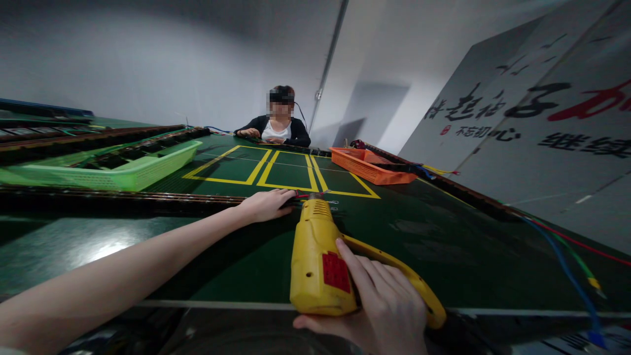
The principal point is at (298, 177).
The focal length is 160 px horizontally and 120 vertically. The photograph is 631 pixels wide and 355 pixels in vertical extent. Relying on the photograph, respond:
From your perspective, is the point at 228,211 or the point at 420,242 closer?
the point at 228,211

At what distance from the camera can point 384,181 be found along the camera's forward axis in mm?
633

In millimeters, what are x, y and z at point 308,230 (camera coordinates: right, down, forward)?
(14, 103, 233)

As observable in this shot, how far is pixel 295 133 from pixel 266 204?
1.151m

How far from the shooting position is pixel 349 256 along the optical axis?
18.9 centimetres

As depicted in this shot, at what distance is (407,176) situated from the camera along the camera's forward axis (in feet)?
2.141

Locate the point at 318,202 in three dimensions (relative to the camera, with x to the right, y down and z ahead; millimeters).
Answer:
(38, 63, 300)

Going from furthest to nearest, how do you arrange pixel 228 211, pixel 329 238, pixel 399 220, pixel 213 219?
pixel 399 220
pixel 228 211
pixel 213 219
pixel 329 238

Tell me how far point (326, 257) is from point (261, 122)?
1.359 m

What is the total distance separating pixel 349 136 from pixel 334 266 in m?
3.012

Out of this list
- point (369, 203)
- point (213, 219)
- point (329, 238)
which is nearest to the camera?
point (329, 238)

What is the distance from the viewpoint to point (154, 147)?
47.4 centimetres

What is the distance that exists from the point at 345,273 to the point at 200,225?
0.196 meters

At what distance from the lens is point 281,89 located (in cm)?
116.1

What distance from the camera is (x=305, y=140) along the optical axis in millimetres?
1222

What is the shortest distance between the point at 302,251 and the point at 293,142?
1068mm

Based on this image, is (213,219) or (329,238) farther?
(213,219)

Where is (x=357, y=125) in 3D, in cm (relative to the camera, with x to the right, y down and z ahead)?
(103.1, -122.7, 276.3)

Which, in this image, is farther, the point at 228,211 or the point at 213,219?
the point at 228,211

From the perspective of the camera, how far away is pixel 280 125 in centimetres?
129.3

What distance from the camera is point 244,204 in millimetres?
283

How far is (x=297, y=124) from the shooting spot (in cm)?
127.6

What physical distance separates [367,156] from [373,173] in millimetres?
380
